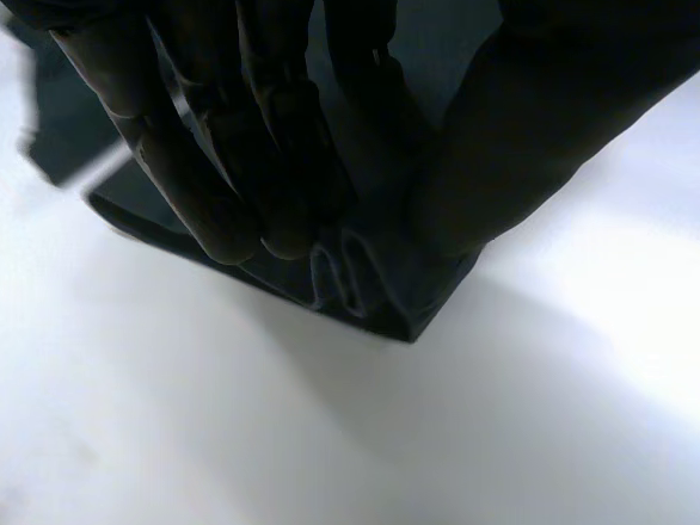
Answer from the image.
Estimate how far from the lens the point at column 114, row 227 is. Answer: 261 mm
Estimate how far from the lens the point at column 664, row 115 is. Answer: 203 mm
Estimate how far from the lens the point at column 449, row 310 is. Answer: 189 mm
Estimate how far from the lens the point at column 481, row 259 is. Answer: 195 mm
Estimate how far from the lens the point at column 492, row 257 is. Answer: 194 mm
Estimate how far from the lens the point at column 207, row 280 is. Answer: 229 mm
